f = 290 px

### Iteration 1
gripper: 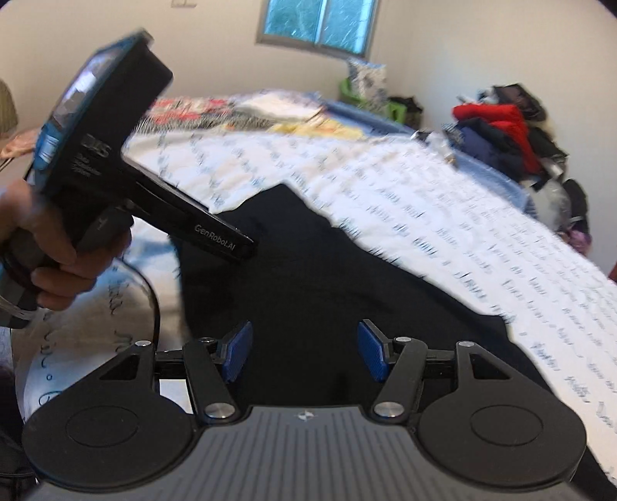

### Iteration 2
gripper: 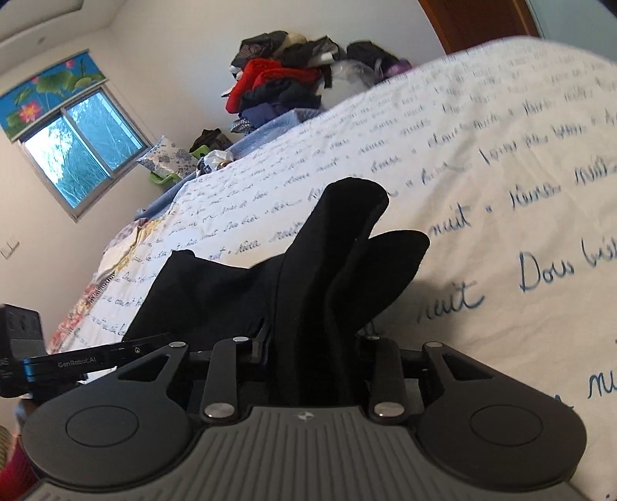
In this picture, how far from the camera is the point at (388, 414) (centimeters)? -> About 5.4 centimetres.
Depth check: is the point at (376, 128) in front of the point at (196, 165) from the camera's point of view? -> Yep.
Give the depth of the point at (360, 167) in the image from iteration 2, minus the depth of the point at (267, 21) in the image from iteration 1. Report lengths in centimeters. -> -129.8 centimetres.
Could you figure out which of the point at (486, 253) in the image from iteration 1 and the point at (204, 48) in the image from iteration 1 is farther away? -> The point at (204, 48) in the image from iteration 1.
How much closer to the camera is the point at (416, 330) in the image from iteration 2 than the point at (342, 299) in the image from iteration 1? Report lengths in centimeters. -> 6.1 centimetres.
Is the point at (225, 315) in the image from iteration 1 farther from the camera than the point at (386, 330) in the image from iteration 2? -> Yep.
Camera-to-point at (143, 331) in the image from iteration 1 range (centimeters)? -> About 17.5 centimetres.
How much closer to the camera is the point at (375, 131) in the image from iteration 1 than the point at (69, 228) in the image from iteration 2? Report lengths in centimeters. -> 50.3 centimetres.
